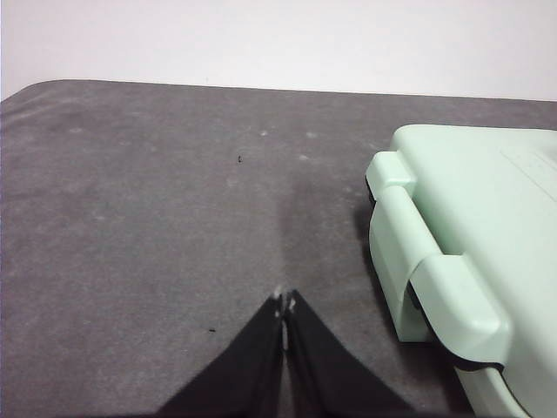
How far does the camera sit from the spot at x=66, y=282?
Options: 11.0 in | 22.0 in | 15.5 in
11.0 in
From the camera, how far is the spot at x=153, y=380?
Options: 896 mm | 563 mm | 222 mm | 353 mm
222 mm
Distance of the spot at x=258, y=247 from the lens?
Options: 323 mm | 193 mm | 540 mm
323 mm
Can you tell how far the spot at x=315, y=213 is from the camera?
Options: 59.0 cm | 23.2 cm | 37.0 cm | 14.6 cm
37.0 cm
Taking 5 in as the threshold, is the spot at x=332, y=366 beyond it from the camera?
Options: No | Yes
No
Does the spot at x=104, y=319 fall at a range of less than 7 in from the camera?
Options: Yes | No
No
